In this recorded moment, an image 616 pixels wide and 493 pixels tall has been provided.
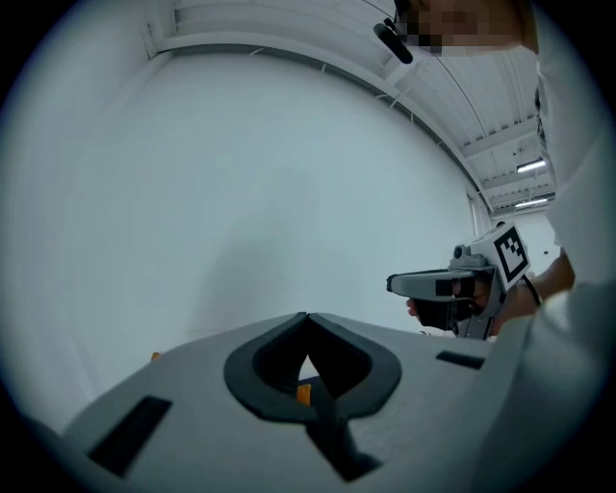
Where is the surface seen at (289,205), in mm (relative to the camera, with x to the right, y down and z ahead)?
(-71, -165, 599)

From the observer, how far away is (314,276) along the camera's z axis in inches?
23.80

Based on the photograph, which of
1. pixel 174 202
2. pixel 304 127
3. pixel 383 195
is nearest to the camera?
pixel 174 202

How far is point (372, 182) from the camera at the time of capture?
0.788 meters

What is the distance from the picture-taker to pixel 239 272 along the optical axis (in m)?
0.505

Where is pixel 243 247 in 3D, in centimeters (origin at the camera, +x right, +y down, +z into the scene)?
(-23.3, 1.3, 52.0)

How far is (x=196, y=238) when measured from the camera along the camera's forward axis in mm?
461

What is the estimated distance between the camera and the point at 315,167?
66.3cm

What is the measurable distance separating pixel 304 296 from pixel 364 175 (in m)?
0.733

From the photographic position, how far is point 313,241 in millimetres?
619

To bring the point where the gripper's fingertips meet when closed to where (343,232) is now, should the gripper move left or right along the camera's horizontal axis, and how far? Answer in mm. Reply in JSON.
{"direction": "right", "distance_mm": 168}

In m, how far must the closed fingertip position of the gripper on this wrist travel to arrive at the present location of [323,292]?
0.531

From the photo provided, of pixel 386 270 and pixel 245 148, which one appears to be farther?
pixel 386 270

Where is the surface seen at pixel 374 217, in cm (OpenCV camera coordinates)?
(38.5, -15.4, 76.2)

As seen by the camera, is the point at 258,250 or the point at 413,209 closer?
the point at 258,250

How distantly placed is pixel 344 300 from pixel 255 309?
0.394m

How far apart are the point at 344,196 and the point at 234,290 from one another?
648 millimetres

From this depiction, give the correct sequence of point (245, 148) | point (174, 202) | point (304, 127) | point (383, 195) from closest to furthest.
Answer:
point (174, 202) → point (245, 148) → point (304, 127) → point (383, 195)

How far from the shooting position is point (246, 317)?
49.5cm

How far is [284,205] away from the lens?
59.1 cm

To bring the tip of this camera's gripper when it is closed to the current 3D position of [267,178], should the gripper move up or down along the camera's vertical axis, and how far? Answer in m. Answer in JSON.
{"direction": "up", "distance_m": 0.334}

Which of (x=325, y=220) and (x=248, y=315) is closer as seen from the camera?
(x=248, y=315)

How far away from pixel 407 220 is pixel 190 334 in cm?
132.4

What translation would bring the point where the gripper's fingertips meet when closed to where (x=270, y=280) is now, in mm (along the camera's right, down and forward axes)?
(-143, 86, 432)

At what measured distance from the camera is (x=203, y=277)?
18.00 inches

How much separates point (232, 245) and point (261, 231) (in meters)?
0.120

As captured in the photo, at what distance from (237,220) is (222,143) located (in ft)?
1.220
